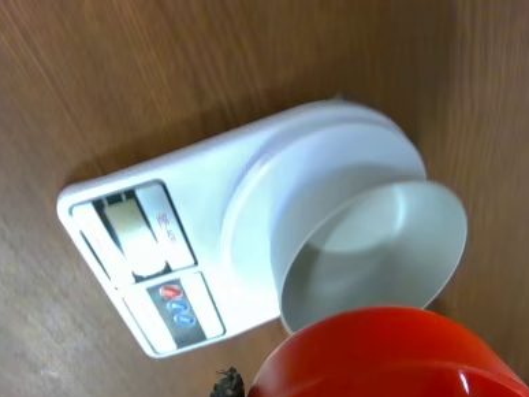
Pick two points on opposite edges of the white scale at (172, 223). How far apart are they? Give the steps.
Actual size ≈ 21.7 cm
Opposite edges: (98, 279), (422, 167)
Apparent size = √((422 − 98)² + (279 − 167)²) = 343 px
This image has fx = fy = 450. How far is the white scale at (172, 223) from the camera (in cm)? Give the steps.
Distance = focal length × actual size ÷ apparent size = 450 × 21.7 ÷ 343 = 28.5 cm
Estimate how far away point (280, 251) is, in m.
0.243
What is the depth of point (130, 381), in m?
0.362
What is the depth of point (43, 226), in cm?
25.9
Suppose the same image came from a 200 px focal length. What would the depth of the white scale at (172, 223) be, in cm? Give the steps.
Distance = focal length × actual size ÷ apparent size = 200 × 21.7 ÷ 343 = 12.7 cm
